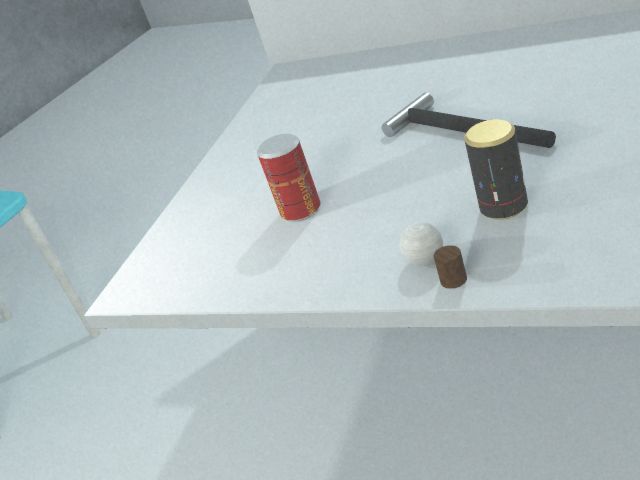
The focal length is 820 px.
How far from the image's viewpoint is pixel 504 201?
3.592 ft

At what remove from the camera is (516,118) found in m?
1.329

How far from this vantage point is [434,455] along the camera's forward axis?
1.596 metres

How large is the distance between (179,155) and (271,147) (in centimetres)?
191.4

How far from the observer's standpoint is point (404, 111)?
1407 millimetres

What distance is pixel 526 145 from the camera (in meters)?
1.254

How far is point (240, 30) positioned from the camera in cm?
406.4

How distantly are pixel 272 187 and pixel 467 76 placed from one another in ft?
1.592

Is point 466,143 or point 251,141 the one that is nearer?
point 466,143

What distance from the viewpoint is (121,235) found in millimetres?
2692

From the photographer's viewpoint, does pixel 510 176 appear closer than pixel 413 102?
Yes

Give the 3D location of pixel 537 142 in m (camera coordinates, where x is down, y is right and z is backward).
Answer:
(-0.145, 0.324, -1.226)

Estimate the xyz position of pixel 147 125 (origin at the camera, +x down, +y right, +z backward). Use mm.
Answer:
(-473, -712, -3403)

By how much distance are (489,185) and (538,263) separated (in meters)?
0.129

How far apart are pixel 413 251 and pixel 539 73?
55.4 centimetres

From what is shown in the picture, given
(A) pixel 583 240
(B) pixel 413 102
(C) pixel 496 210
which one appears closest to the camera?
(A) pixel 583 240

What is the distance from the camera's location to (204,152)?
3028 mm
